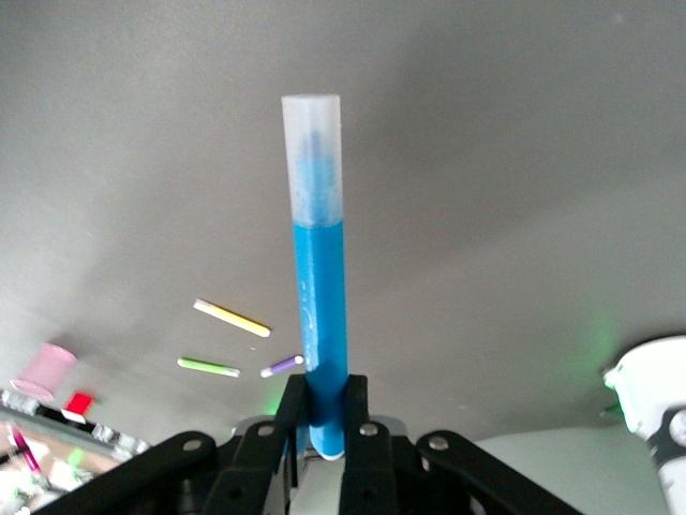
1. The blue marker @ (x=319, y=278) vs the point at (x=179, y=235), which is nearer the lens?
That's the blue marker @ (x=319, y=278).
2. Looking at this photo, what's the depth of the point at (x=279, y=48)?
34.3 centimeters, roughly.
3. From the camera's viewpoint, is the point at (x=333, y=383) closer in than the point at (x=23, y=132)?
Yes
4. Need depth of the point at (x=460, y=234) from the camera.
Around 46.9 centimeters.
